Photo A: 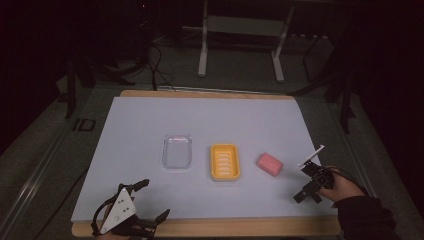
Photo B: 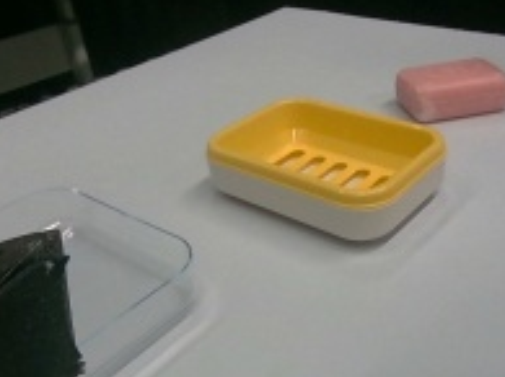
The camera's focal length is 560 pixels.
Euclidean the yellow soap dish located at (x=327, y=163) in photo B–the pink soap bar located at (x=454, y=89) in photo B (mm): 125
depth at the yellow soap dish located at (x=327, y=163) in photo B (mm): 368
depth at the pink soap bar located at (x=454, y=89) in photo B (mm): 414
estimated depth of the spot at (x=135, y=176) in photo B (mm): 405
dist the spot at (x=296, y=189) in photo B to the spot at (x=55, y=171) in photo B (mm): 208
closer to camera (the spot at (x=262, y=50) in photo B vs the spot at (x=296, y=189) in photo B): spot at (x=296, y=189) in photo B
